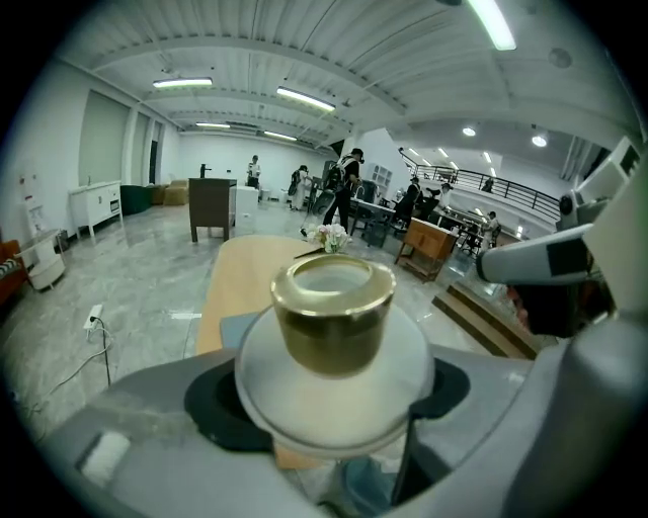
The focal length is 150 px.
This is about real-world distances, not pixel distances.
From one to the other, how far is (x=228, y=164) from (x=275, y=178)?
1.674m

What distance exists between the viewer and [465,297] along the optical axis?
1361 millimetres

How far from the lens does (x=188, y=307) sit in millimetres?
755

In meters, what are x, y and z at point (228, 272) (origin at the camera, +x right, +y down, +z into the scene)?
(-0.348, 0.038, 0.484)

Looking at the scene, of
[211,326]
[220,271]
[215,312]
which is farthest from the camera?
[220,271]

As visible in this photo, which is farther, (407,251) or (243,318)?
(407,251)

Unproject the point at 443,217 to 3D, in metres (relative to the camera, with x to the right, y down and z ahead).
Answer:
(2.465, -0.954, 2.708)

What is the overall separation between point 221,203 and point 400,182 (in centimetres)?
462.4

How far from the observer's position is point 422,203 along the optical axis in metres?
2.596

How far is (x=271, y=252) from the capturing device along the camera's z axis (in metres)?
0.700

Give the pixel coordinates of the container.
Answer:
[334, 349]

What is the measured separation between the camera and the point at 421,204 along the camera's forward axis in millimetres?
2610

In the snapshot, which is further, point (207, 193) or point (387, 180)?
point (387, 180)

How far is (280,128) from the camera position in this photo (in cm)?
354.0

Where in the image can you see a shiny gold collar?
(333, 315)

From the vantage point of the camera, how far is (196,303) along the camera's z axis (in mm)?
807

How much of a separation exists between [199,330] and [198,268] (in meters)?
1.187

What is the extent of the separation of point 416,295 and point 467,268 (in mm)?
2404

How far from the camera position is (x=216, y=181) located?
126.9 centimetres
